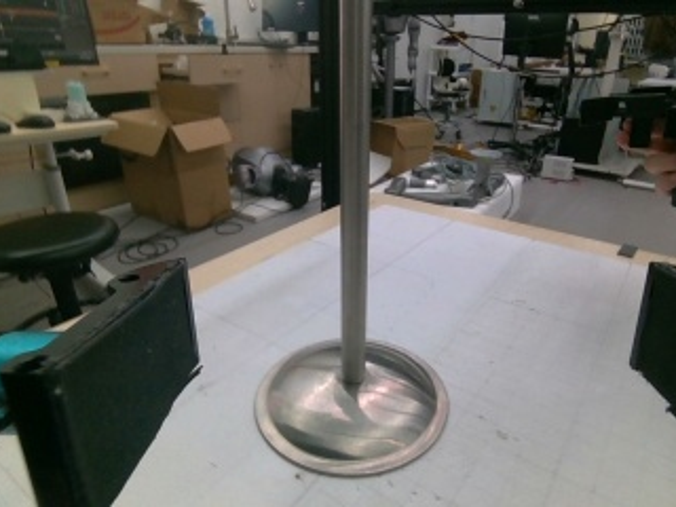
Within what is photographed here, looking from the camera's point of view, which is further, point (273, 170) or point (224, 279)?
point (273, 170)

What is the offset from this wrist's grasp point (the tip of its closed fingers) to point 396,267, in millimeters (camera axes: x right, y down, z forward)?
(56, 11, 460)

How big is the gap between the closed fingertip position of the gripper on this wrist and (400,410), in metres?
0.252

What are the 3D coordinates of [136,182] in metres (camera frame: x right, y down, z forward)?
(-1.066, -0.377, 2.489)

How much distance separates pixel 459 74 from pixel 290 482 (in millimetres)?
5059

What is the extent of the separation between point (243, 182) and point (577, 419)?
2.547 metres

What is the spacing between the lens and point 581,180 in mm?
3438

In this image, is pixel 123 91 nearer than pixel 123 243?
No

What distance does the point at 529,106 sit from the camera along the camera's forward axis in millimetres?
4392

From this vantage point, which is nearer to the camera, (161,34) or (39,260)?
(39,260)

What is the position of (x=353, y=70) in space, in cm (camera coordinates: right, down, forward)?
(1.0, -10.7, 26.6)

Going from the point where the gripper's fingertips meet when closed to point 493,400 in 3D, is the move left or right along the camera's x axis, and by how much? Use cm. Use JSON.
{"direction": "right", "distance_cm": 10.5}

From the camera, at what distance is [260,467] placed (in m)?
0.299

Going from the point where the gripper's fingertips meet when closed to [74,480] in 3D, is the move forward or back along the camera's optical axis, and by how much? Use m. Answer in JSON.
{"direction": "back", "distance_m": 0.057}

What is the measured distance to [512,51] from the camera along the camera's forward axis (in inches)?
155.45

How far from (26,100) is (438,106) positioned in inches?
160.00

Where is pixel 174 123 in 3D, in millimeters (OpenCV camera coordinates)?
(-842, -673, 2413)

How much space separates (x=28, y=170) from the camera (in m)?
1.805

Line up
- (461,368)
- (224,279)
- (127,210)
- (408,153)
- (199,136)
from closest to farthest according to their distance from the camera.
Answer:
(461,368) < (224,279) < (199,136) < (127,210) < (408,153)

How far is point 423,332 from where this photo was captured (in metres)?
0.442

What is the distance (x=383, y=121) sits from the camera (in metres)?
3.136

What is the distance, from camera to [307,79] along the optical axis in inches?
136.55

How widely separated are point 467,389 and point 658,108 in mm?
291

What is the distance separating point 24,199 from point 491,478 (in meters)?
2.004

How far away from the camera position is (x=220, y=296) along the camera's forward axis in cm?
50.7

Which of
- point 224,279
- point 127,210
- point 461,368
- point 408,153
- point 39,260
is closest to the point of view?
point 461,368

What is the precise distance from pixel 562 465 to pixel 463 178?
2.330 meters
